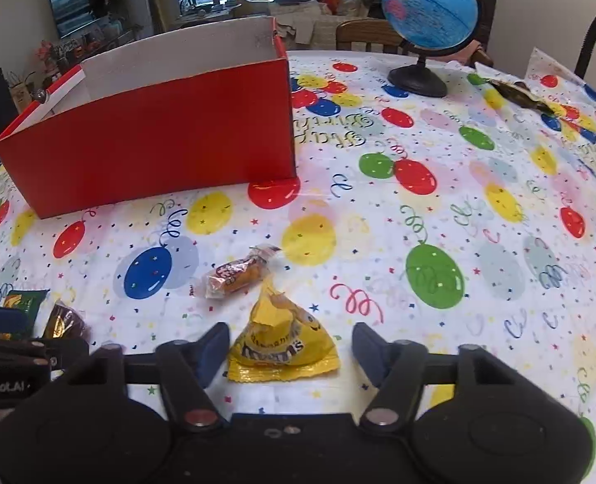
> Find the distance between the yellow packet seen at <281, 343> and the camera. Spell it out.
fourteen centimetres
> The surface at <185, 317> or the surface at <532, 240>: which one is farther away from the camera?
the surface at <532, 240>
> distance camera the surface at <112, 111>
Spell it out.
eighteen centimetres
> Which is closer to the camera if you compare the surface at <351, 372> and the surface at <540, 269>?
the surface at <351, 372>
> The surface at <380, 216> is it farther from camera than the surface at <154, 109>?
yes
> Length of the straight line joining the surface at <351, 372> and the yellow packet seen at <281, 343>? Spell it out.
five centimetres
